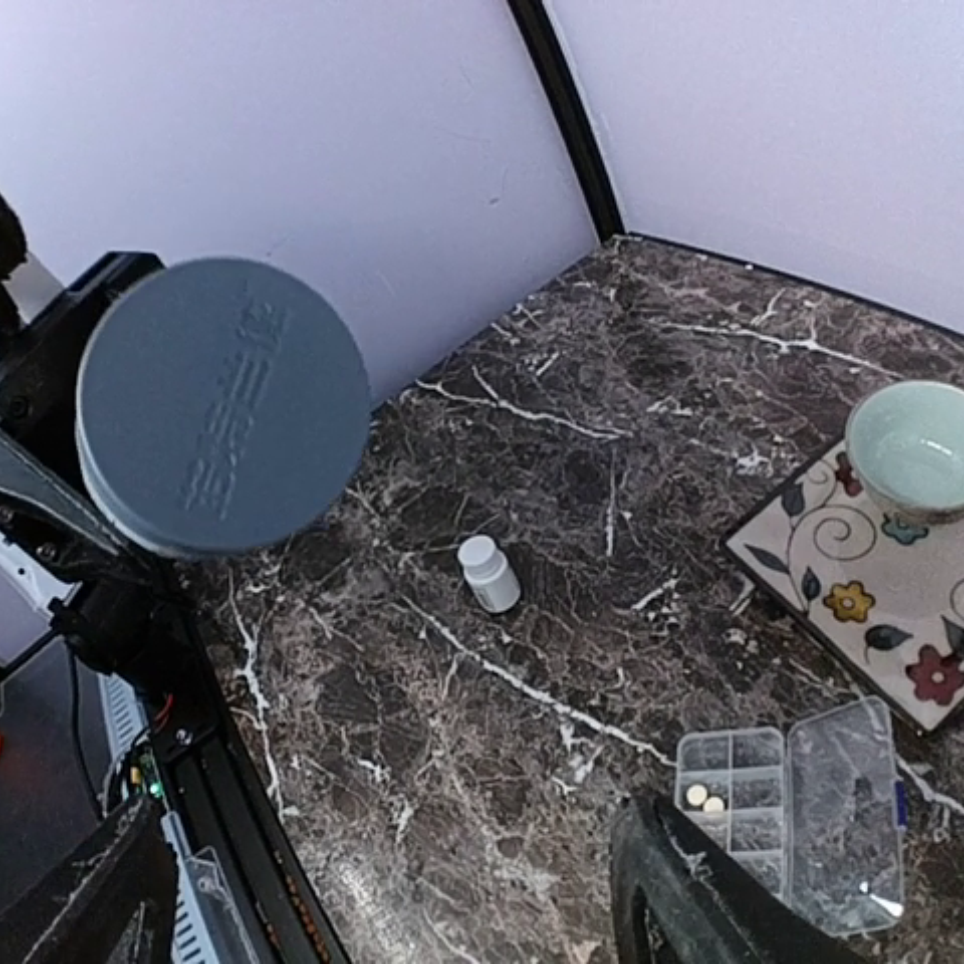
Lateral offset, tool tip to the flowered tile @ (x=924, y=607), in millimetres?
Should be 340 mm right.

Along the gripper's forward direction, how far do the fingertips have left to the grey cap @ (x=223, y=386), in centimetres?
Roughly 4.5 cm ahead of the tips.

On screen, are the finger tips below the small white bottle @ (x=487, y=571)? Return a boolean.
True.

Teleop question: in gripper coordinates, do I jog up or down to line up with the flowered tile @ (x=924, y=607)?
The gripper should go down.

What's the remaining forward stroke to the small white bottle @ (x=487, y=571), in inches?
Roughly 13.9 in ahead of the tips.

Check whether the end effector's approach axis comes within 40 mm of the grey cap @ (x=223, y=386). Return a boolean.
false

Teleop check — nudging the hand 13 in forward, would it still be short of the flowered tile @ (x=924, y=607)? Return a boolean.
false

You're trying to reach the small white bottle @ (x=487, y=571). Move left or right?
My answer: right.

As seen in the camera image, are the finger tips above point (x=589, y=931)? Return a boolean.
True.

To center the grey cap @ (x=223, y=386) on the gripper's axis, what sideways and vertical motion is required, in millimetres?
Shift 28 mm left and 54 mm up.

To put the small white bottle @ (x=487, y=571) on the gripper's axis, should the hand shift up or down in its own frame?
Shift down.

